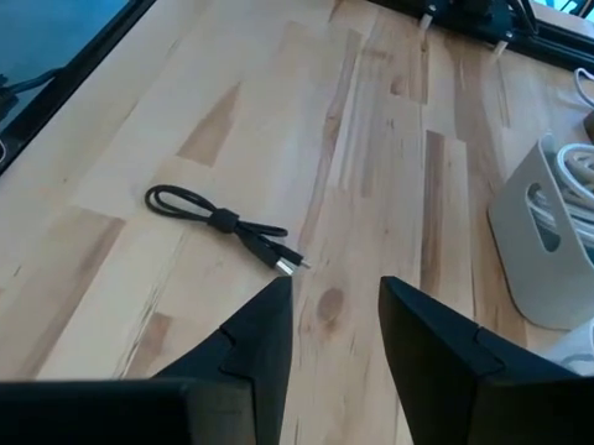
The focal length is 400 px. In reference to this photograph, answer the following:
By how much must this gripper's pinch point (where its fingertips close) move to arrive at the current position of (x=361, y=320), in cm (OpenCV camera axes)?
(3.3, 5.1, 17.3)

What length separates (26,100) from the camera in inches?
12.55

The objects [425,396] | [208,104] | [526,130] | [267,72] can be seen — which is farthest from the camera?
[526,130]

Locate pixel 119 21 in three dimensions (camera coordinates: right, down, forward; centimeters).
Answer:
(-17.9, -20.3, 40.6)

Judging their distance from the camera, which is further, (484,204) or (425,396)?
(484,204)

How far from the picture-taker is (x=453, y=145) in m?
0.409

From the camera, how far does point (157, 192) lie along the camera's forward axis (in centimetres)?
29.6

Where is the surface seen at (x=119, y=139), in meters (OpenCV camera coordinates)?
(-0.143, -0.067, 0.326)

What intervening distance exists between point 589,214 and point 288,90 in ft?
0.913

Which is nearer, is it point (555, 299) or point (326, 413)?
point (326, 413)

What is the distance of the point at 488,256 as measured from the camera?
13.28 inches

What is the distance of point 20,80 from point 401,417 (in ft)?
1.268

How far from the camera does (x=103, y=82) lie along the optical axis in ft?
1.169

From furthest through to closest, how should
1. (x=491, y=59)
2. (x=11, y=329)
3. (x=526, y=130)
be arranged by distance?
1. (x=491, y=59)
2. (x=526, y=130)
3. (x=11, y=329)

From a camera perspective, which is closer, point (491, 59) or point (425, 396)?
point (425, 396)

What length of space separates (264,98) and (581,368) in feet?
1.067

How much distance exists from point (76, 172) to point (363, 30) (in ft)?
1.225

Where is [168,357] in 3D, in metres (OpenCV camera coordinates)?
(-0.077, 0.082, 0.243)

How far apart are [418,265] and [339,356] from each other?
0.337 ft

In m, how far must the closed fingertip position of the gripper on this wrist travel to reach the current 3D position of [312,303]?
0.177

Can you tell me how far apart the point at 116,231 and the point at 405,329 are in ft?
0.810

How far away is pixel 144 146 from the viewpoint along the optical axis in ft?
1.073

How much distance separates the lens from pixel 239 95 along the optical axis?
1.257 feet

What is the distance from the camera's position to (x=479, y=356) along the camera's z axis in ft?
0.206

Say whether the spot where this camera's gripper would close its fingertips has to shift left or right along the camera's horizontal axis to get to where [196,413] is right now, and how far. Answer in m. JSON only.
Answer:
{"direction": "left", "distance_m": 0.022}

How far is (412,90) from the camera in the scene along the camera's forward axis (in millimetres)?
447

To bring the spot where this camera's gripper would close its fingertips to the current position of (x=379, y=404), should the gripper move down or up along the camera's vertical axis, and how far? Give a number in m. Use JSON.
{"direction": "down", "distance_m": 0.097}
